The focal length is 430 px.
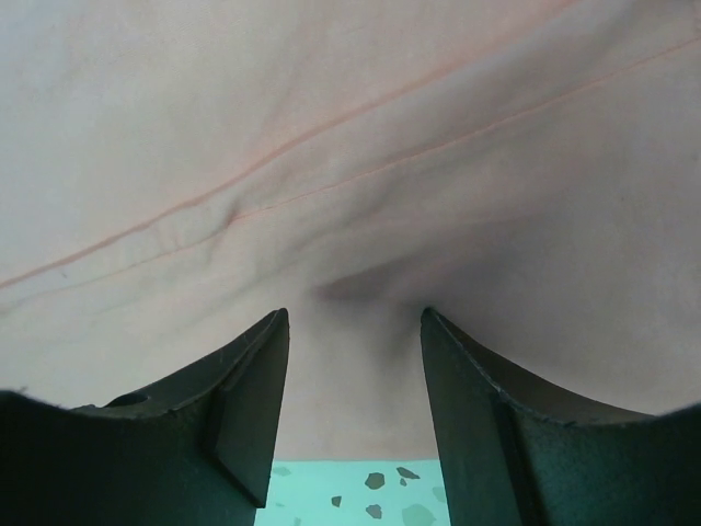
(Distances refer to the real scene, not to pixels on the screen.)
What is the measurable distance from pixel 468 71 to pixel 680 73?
1.90 inches

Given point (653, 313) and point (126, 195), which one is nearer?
point (653, 313)

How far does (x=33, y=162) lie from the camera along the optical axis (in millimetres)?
187

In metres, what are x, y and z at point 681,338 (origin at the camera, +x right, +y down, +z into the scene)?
(0.094, 0.020, 0.124)

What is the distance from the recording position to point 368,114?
0.418 ft

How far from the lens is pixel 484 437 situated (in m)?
0.077

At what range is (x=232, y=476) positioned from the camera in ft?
0.272

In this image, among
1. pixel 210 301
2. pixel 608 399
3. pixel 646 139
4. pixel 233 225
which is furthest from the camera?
pixel 210 301

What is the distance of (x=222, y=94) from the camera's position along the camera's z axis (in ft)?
0.462

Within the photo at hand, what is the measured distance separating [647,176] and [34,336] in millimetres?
309

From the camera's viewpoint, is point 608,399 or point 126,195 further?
point 126,195

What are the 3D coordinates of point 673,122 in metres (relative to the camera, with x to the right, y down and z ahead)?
(0.076, -0.036, 0.102)

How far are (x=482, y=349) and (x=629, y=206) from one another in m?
0.056

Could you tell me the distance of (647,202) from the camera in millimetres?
112

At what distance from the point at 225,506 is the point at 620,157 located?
0.398 ft

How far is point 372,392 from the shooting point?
176 millimetres

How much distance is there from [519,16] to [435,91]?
0.086 feet

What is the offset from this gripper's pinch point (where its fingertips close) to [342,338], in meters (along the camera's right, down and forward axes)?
(-0.005, 0.009, 0.020)

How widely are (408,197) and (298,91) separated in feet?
0.154

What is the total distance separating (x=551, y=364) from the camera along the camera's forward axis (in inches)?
5.60

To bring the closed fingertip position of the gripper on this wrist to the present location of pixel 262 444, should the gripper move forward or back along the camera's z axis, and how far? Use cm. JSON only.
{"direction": "back", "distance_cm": 4.2}

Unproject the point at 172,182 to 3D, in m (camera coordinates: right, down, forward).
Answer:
(-0.072, -0.033, 0.164)

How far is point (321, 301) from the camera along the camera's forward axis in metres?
0.165

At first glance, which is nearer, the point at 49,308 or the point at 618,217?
the point at 618,217

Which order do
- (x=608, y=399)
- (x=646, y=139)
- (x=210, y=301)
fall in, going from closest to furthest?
(x=646, y=139)
(x=608, y=399)
(x=210, y=301)

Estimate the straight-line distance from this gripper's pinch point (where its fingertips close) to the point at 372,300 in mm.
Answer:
11

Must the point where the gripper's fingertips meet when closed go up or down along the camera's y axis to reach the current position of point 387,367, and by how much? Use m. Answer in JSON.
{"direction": "down", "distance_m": 0.020}
